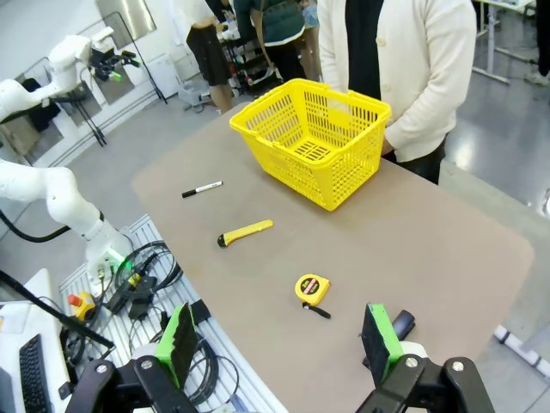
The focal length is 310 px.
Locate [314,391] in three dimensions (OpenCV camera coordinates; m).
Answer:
(0.072, 0.312, 0.487)

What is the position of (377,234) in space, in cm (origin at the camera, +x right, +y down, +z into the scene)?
(22.9, 4.5, 66.3)

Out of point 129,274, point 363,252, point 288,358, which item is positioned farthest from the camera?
point 129,274

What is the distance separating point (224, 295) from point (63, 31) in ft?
13.835

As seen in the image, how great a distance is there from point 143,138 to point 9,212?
2.320 meters

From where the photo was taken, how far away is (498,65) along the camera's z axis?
2609 mm

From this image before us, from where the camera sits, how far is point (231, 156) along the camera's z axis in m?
1.019

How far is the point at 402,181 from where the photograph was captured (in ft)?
2.408

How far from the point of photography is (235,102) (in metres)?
3.278

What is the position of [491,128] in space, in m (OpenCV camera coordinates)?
(1.758, -0.693, 2.027)

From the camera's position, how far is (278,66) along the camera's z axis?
2.280m

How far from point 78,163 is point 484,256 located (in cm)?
451.1

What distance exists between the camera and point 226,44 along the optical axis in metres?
2.949

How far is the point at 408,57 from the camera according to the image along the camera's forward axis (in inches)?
24.80

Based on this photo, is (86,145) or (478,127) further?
(86,145)

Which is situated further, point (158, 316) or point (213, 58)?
point (213, 58)

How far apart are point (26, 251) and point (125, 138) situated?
1.888 meters

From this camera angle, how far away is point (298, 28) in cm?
198.2

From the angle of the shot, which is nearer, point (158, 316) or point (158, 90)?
point (158, 316)

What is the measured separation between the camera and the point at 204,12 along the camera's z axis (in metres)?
2.114

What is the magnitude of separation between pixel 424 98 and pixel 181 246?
0.727 m

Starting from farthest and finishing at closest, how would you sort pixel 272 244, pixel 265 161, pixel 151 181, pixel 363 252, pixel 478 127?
pixel 478 127
pixel 151 181
pixel 265 161
pixel 272 244
pixel 363 252

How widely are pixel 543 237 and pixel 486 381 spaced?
95.0 centimetres
